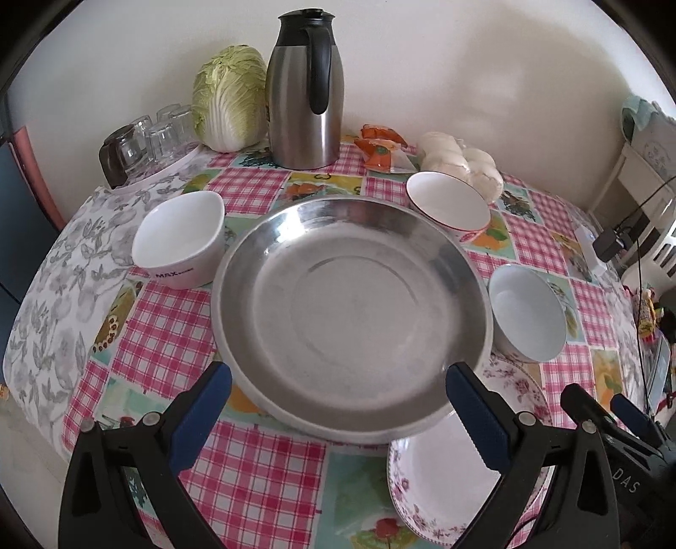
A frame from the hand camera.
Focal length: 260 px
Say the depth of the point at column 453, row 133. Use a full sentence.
Measured from the camera, the point at column 453, row 133 is 46.5 cm away.
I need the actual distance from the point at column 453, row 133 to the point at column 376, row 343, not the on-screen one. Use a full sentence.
A string stretched from the point at column 453, row 133 to the point at column 376, row 343 would measure 52.5 cm.
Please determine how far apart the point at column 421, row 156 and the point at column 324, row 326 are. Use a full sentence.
Measured in 3D, the distance from the point at column 421, row 156 to the point at column 324, row 326 is 34.5 cm.
